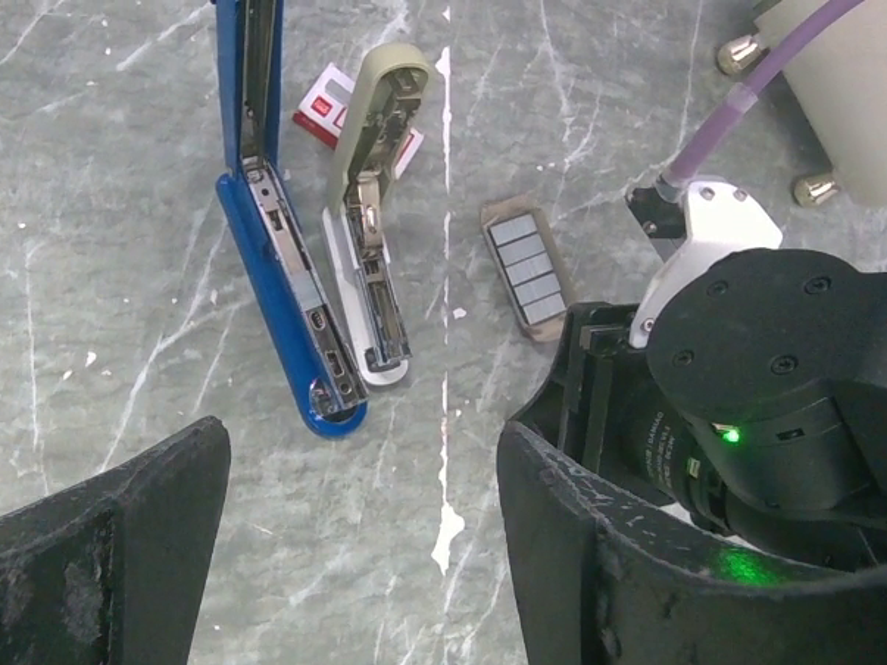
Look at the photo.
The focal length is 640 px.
[INFO] gripper lateral delta to the blue stapler: 35mm to the left.
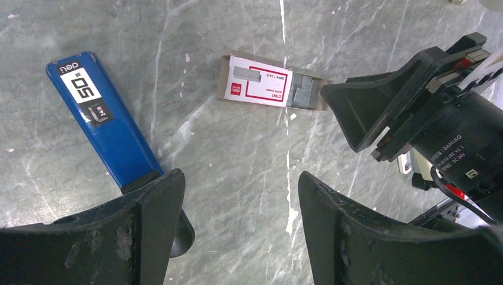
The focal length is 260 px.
[INFO] gripper lateral delta to the red-and-white box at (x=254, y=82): 8mm to the right.
